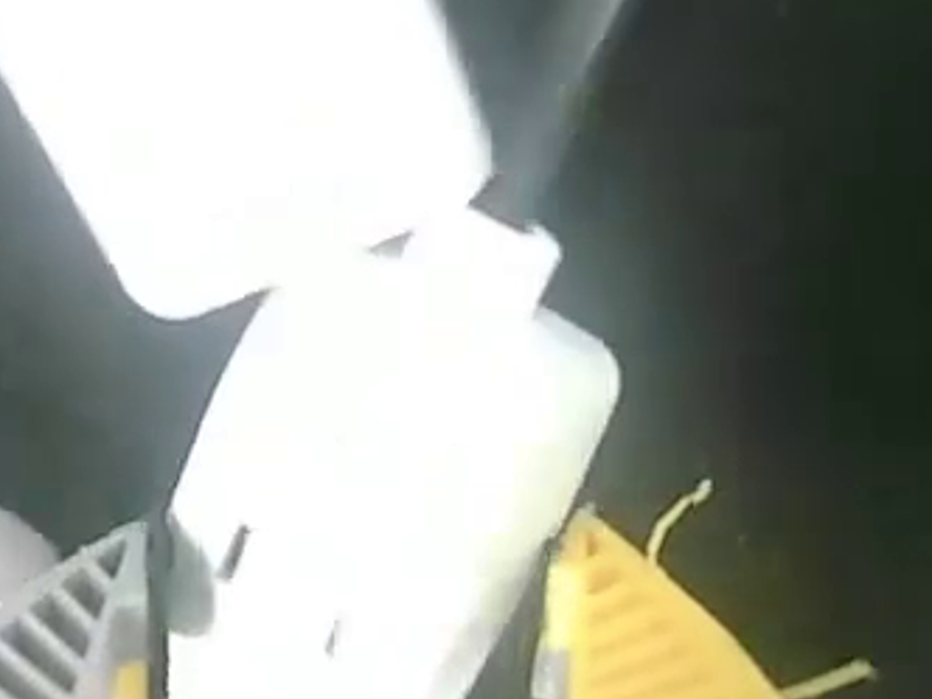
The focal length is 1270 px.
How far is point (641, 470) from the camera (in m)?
0.133
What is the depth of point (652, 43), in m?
0.113
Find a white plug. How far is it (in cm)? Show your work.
Position in the image: (405, 419)
Endpoints: (209, 409), (524, 587)
Apparent span = √((524 − 209)² + (587 − 409)²) = 362 px
Physical span ≈ 3.5 cm
Depth = focal length × physical span / apparent span = 1270 × 3.5 / 362 = 12.3 cm
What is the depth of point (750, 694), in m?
0.099
